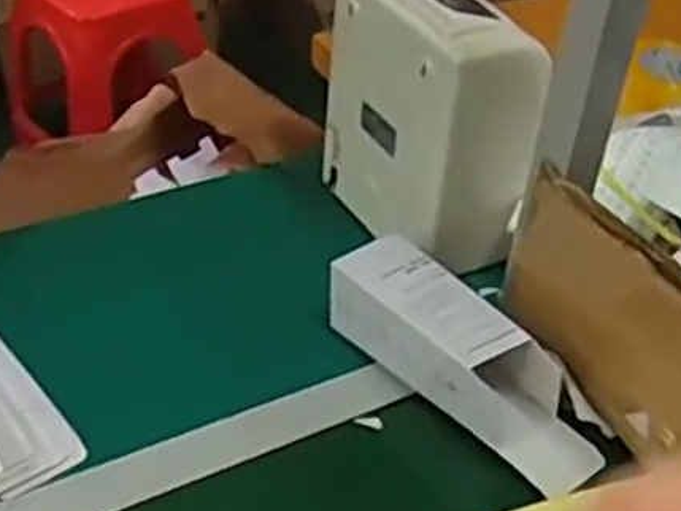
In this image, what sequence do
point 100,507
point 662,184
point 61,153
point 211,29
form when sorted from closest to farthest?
point 100,507, point 662,184, point 61,153, point 211,29

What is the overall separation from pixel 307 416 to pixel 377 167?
0.25 meters

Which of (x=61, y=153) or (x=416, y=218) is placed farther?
(x=61, y=153)

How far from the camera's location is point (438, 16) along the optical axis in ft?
2.77

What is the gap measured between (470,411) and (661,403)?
13.8 centimetres

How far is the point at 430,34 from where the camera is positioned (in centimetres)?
82.6

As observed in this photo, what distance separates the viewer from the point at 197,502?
77.7 cm

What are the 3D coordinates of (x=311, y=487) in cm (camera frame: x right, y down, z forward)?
(-2.1, 17.5, 79.4)

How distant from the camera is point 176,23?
2.07 metres

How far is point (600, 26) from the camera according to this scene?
0.70 metres

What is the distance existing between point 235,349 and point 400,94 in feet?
0.90

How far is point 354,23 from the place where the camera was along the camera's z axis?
912 mm

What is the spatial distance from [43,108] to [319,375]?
4.965 ft

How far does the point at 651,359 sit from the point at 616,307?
44 millimetres

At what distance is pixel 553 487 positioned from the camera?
2.519 ft

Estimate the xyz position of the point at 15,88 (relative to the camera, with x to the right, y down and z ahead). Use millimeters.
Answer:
(-695, -358, 2245)

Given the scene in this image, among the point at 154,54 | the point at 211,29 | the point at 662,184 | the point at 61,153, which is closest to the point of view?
the point at 662,184

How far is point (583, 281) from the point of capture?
764 mm

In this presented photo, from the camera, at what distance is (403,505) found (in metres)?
0.79

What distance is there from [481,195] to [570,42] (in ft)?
0.67

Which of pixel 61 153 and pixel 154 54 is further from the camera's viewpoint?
pixel 154 54

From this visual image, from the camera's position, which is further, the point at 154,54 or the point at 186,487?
the point at 154,54

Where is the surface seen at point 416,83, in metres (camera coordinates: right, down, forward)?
(0.063, -0.142, 0.853)
